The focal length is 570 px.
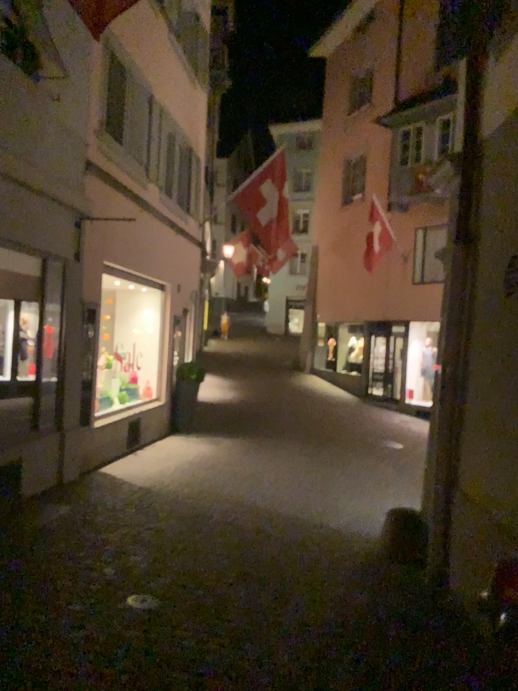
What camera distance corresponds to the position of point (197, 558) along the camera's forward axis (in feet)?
14.5

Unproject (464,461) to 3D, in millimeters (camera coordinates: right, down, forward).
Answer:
(1451, 870, 3979)

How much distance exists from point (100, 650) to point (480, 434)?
2.76 m

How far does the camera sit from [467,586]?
355 centimetres

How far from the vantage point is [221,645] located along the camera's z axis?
3.08 meters

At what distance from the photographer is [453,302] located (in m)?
4.42

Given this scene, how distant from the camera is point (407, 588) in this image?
158 inches

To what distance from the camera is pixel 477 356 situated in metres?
4.15

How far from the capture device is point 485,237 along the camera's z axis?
165 inches

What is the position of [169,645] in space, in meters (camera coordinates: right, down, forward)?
(-0.47, 1.65, 3.04)

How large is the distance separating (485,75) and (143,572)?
4.39 metres

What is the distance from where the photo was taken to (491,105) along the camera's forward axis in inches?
164

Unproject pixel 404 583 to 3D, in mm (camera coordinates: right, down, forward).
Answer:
(1070, 1786, 4121)

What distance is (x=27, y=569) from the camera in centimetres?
381
